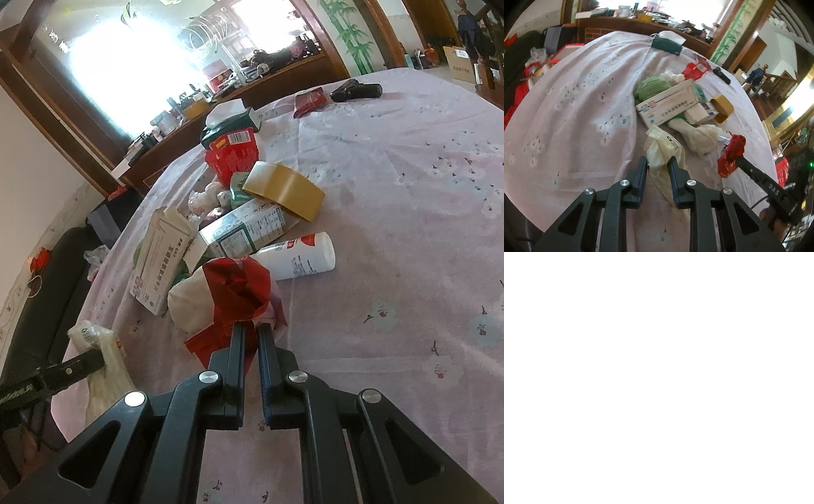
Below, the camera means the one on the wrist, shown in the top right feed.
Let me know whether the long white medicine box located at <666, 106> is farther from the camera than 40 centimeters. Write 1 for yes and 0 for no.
0
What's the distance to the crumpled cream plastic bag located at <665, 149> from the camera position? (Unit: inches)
3.9 inches
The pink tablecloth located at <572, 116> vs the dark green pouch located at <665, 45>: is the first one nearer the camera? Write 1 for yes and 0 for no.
1
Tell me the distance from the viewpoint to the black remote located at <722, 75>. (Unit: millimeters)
513 millimeters
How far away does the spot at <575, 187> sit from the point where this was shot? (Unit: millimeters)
125 millimeters
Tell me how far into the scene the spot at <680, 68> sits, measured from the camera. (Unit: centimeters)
42.1 centimeters
